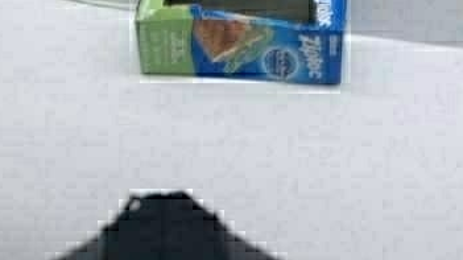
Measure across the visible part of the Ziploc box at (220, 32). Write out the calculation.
Physical size: about 16.6 cm
Edge pixels: (137, 29), (342, 38)
Size in pixels = sqrt((342 - 137)^2 + (38 - 29)^2) = 205 px
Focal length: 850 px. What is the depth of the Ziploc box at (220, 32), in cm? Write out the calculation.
Depth = focal length * physical size / size in pixels = 850 * 16.6 / 205 = 68.8 cm
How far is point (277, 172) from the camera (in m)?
0.652
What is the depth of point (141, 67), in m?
0.727
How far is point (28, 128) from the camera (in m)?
0.700
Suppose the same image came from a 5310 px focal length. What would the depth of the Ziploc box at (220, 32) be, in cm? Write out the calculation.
Depth = focal length * physical size / size in pixels = 5310 * 16.6 / 205 = 430.0 cm
